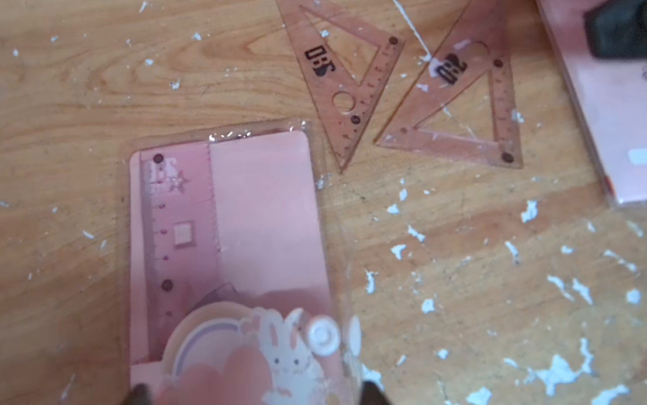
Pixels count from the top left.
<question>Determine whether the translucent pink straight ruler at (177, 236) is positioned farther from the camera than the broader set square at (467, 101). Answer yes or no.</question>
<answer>no</answer>
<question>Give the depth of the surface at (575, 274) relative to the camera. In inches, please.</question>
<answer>~7.5 inches</answer>
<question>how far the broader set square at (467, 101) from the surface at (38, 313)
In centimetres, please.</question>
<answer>~20.7 centimetres</answer>
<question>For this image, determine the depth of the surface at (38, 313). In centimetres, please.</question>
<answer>~13.5 centimetres</answer>
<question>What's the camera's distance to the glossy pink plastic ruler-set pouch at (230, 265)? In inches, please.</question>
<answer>~6.1 inches</answer>
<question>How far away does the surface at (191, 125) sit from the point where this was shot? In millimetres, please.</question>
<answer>~169 millimetres</answer>
